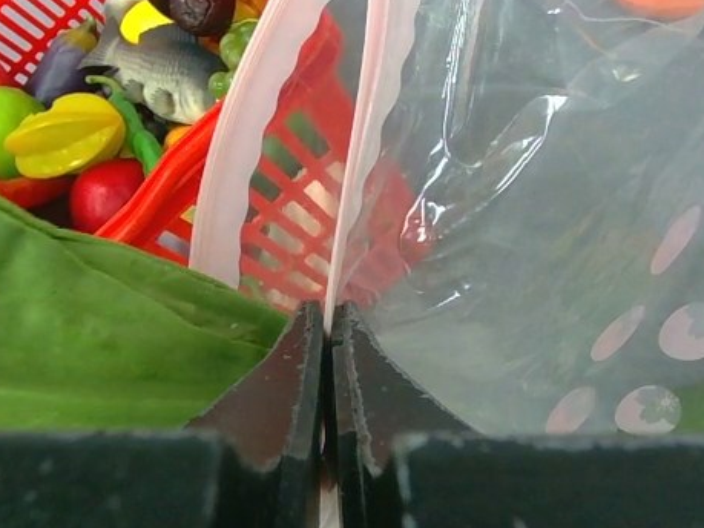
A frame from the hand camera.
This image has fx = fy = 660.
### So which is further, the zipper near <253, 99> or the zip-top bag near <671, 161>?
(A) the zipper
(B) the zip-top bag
B

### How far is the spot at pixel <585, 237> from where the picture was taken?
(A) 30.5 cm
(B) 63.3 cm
A

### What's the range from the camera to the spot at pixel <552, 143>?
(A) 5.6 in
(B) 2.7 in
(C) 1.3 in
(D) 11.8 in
D

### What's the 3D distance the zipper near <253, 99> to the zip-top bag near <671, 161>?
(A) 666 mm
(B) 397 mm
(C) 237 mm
C

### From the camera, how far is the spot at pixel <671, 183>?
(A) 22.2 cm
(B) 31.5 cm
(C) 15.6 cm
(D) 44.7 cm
B

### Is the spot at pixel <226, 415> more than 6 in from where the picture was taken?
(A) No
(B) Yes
A

